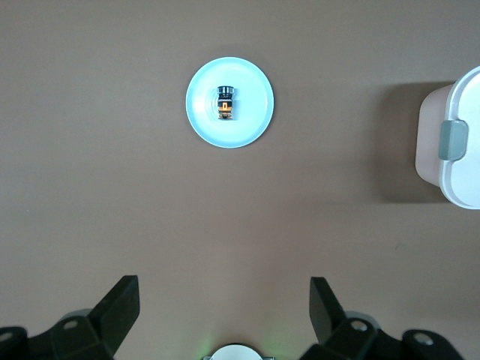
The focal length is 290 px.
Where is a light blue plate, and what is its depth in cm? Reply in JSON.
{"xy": [252, 112], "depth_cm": 62.0}
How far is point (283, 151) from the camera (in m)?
0.64
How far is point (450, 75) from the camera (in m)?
0.59
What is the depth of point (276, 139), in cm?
63.7
